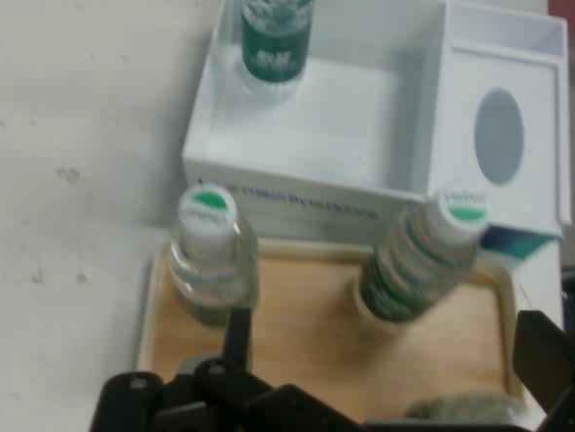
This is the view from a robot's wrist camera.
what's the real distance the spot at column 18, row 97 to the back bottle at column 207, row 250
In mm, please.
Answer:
334mm.
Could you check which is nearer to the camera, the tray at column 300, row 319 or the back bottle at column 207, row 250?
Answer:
The back bottle.
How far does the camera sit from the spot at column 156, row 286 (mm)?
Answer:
491mm.
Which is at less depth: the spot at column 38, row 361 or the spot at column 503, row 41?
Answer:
The spot at column 38, row 361.
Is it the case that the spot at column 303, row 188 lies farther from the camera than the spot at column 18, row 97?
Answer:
Nope.
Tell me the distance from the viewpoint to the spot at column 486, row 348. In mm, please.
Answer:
491mm.
